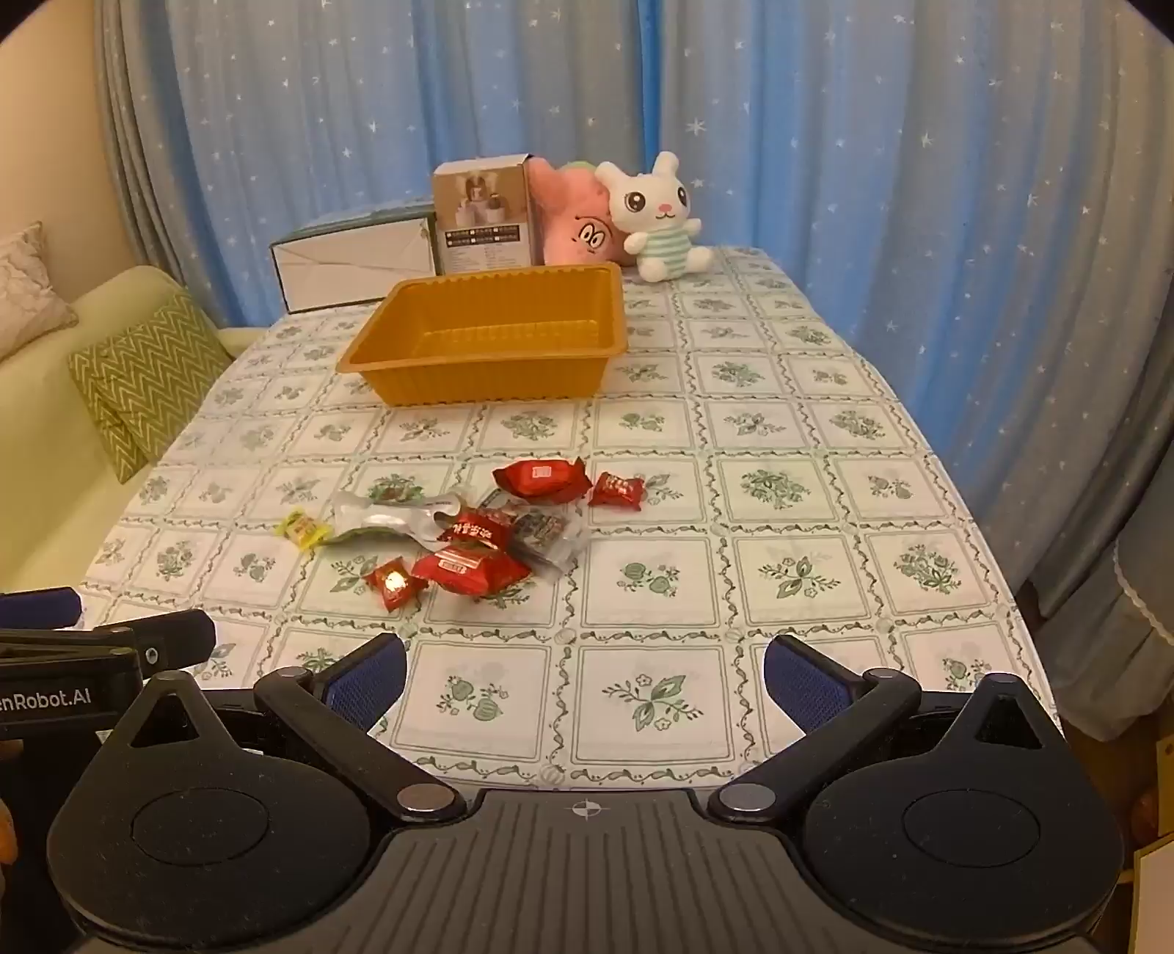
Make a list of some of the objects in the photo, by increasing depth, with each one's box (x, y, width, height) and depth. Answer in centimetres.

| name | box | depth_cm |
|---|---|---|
| red snack packet | [412, 545, 119, 52] | 31.7 |
| red snack packet | [362, 558, 65, 54] | 34.2 |
| red snack packet | [438, 507, 76, 43] | 35.3 |
| clear plastic packet | [479, 488, 109, 84] | 36.0 |
| clear plastic packet | [325, 489, 139, 63] | 37.9 |
| red snack packet | [493, 458, 98, 46] | 38.4 |
| yellow candy wrapper | [276, 509, 56, 43] | 39.0 |
| red snack packet | [589, 472, 55, 39] | 39.9 |
| orange plastic basket | [337, 264, 290, 141] | 61.4 |
| white bunny plush toy | [596, 151, 116, 132] | 65.7 |
| brown cardboard box | [432, 154, 107, 120] | 69.5 |
| pink plush toy | [527, 157, 107, 108] | 70.6 |
| white box | [271, 204, 166, 109] | 71.3 |

